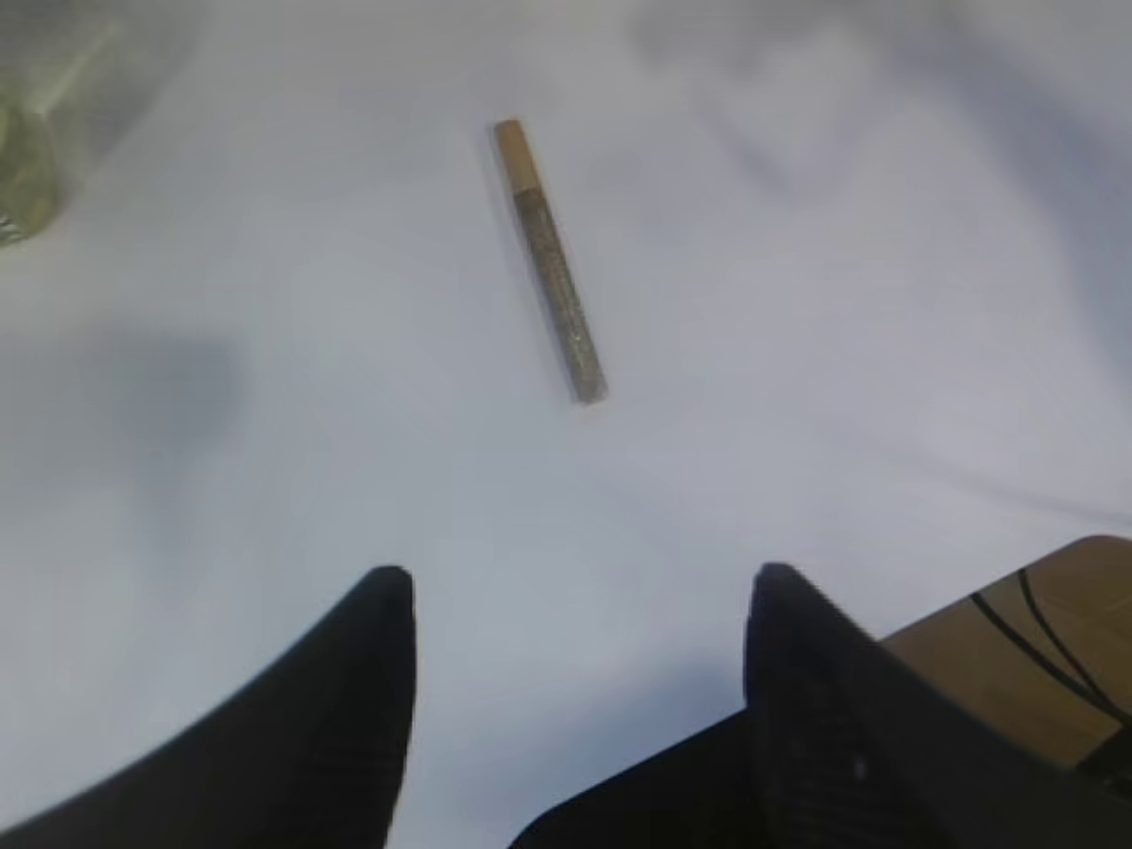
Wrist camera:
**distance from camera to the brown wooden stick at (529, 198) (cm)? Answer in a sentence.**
In this image, the depth of the brown wooden stick at (529, 198) is roughly 38.7 cm.

